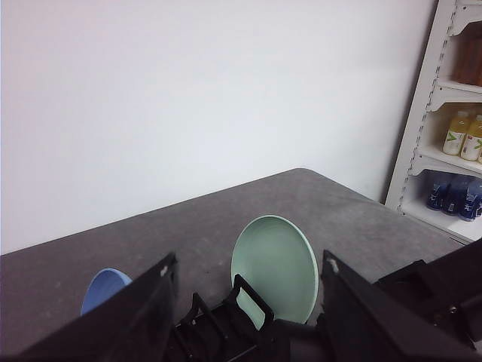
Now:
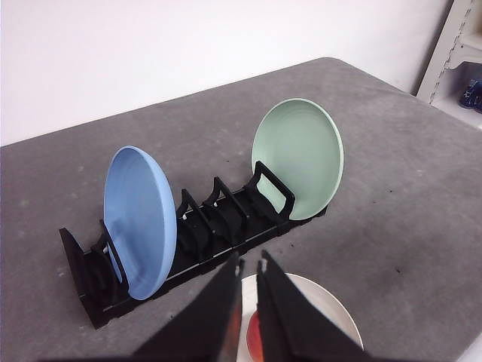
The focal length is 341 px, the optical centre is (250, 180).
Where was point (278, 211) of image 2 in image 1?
[258, 328]
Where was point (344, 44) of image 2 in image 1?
[315, 156]
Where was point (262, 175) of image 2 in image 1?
[241, 289]
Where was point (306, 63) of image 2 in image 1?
[282, 174]
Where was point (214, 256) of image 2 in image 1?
out of view
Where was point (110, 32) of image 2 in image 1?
[102, 154]
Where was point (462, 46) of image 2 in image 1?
[421, 156]
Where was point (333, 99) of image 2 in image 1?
[307, 207]
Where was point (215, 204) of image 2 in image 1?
[194, 322]
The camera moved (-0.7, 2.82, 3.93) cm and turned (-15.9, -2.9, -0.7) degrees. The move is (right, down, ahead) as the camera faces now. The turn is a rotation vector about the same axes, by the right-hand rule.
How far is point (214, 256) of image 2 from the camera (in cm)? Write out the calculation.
Same point in image 1: out of view, so can't triangulate
Depth: about 52.1 cm
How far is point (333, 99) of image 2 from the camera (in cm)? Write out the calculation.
Same point in image 1: (307, 207)
Lens distortion: small
Corrected for the turn = (307, 207) rotated by (15.9, 2.9, 0.7) degrees = (326, 112)
Parallax in y = 112 - 99 = 13 px
Pixels from centre = 112 - 180 = -68 px
Depth = (focal length * move down - pixels from centre * move ahead) / parallax = (341 * 2.82 - (-68) * 3.93) / 13 = (961.62 - (-267.24)) / 13 = 1228.86 / 13 = 94.5 cm
